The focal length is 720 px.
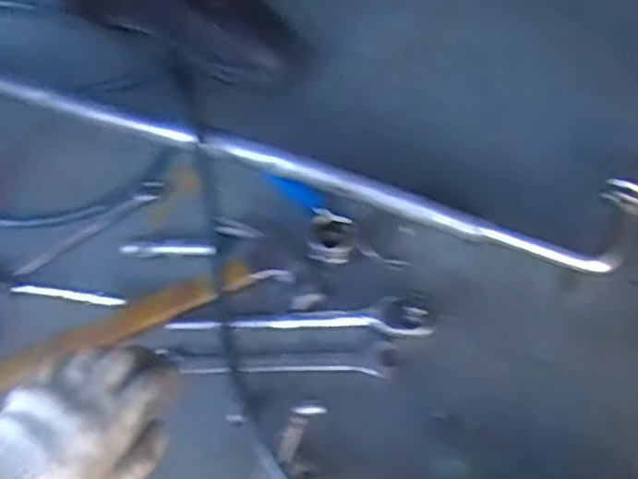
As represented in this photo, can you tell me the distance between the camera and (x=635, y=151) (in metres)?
0.776

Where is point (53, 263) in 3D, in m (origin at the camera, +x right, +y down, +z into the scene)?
(-0.267, 0.024, 0.725)

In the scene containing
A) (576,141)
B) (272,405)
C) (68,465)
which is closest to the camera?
(68,465)

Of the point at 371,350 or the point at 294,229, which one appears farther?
the point at 294,229

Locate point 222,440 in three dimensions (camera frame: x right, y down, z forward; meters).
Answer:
(-0.081, 0.169, 0.606)

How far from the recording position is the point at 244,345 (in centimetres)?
65.0

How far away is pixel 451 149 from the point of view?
2.665 feet

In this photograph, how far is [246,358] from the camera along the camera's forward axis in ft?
2.117

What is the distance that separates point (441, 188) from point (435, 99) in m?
0.107

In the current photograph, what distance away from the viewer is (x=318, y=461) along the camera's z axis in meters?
0.604

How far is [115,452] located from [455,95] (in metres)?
0.552

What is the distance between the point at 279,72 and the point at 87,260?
30.1cm

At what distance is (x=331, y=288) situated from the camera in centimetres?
69.4

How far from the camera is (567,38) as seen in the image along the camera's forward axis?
0.836 metres

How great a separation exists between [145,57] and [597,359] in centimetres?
57.0

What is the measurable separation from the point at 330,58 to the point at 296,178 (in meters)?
0.180

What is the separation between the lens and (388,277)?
707 millimetres

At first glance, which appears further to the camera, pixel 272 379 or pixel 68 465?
pixel 272 379

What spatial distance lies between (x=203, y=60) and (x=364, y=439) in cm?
45.1

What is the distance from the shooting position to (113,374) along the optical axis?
0.490 metres

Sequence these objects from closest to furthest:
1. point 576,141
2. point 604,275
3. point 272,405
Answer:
point 272,405 < point 604,275 < point 576,141

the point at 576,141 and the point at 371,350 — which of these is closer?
the point at 371,350

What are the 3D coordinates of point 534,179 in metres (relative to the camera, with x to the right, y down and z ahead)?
(0.237, -0.066, 0.788)
